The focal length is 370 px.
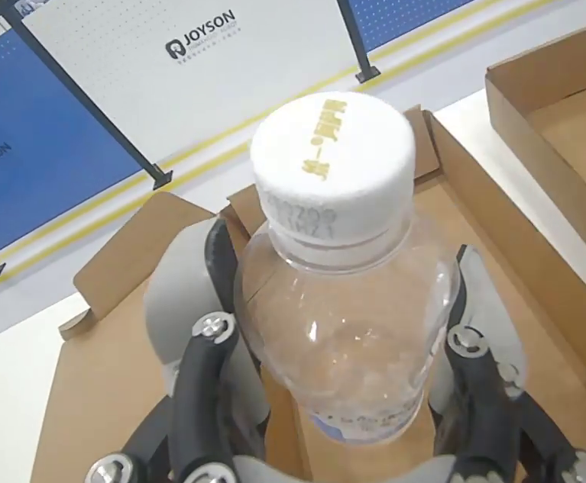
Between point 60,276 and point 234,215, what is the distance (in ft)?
7.762

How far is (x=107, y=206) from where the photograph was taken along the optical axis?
8.430 ft

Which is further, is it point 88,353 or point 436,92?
point 436,92

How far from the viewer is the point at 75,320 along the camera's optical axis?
43.6cm

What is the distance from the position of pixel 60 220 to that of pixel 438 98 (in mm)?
2546

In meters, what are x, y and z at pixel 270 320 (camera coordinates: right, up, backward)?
(-0.006, -0.022, -0.104)

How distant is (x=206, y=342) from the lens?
0.094 meters

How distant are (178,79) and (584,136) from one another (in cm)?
221.2

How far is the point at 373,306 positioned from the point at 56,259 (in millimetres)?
2821

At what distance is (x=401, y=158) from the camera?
7.6 centimetres

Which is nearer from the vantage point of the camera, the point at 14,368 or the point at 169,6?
the point at 14,368

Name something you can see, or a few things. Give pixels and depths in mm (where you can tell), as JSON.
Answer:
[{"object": "clear bottle", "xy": [340, 333]}, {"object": "white cap", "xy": [331, 156], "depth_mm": 80}]

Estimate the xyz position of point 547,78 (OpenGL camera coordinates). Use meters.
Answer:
(0.246, 0.160, -0.323)

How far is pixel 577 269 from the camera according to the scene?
241 mm

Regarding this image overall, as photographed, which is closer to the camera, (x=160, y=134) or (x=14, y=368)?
(x=14, y=368)

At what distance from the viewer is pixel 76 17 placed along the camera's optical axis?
1.887 metres

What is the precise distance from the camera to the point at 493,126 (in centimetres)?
35.3

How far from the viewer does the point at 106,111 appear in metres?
2.210
